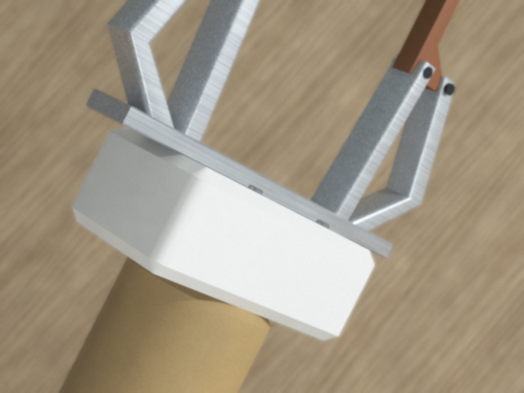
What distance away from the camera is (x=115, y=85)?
4.277 ft

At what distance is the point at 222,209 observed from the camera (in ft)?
1.063

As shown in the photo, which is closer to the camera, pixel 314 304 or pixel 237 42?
pixel 237 42

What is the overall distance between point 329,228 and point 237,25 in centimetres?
8.5

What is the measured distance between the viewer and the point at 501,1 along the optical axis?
1313 millimetres

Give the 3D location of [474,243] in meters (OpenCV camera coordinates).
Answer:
(0.251, 0.056, 1.288)

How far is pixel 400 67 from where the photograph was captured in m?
0.392

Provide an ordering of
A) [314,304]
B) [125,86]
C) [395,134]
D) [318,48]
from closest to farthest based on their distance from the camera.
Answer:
1. [125,86]
2. [314,304]
3. [395,134]
4. [318,48]

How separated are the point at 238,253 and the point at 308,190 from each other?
37.86 inches

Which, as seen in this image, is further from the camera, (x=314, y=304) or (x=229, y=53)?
(x=314, y=304)

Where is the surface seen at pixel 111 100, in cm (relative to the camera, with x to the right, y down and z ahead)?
(-4.4, -2.8, 32.0)

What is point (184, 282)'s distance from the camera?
32.8cm

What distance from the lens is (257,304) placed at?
0.346 metres

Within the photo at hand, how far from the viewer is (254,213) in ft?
1.091

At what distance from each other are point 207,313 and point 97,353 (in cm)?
3.9

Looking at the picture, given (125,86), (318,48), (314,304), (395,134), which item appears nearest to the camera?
(125,86)

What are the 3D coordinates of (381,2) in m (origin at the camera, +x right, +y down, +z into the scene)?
(0.144, -0.233, 1.313)

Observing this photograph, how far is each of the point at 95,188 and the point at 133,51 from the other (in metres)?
0.054

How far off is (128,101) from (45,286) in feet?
3.234

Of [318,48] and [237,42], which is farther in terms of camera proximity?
[318,48]

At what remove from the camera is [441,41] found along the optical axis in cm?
130.9

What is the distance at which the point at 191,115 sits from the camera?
33.2 cm
